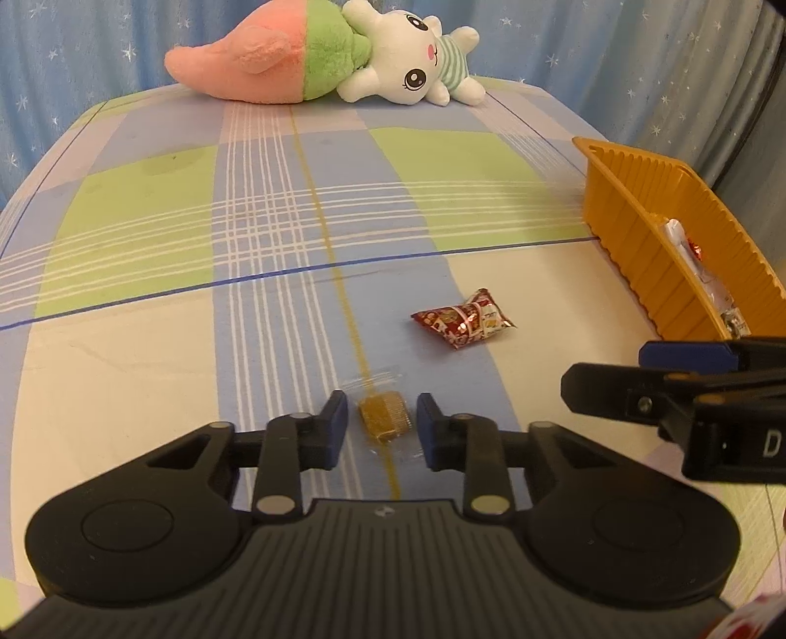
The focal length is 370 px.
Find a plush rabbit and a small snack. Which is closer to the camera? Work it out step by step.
Plush rabbit: at (408, 64), depth ~ 33.3 cm
Small snack: at (383, 418), depth ~ 16.3 cm
Depths: 16.3 < 33.3
Closer: small snack
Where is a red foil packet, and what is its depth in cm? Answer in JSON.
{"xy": [464, 320], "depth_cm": 19.3}
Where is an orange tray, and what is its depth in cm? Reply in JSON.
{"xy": [639, 231], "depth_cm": 21.1}
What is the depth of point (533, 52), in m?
0.528
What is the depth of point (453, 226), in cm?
25.9
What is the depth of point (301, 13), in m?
0.270
